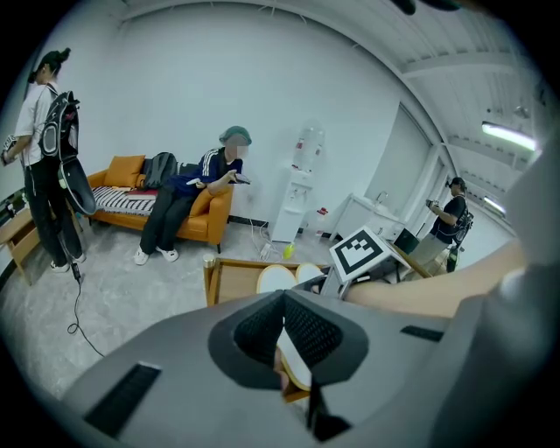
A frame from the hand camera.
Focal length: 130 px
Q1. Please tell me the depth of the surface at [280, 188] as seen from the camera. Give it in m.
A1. 1.55 m from the camera.

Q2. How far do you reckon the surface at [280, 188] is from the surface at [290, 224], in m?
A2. Roughly 0.45 m in a straight line.

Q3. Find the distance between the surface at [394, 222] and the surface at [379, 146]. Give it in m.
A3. I get 1.08 m.

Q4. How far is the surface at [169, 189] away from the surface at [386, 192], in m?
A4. About 2.77 m, straight-line.

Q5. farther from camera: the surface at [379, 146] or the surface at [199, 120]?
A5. Looks like the surface at [379, 146].

